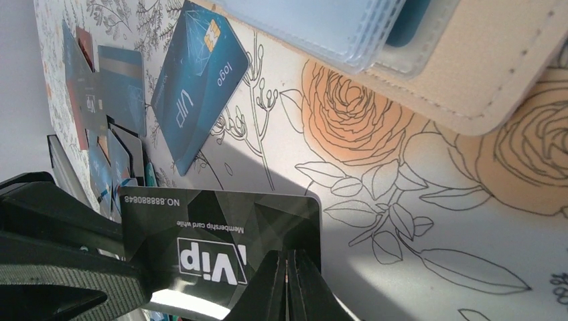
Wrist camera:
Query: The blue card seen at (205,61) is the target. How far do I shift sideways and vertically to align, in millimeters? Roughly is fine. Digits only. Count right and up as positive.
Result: (-38, 58)
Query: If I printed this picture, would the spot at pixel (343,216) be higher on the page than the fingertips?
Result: yes
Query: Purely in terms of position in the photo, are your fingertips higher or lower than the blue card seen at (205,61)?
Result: lower
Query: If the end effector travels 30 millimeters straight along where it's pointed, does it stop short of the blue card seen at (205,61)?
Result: yes
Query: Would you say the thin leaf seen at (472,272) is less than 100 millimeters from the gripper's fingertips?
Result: yes
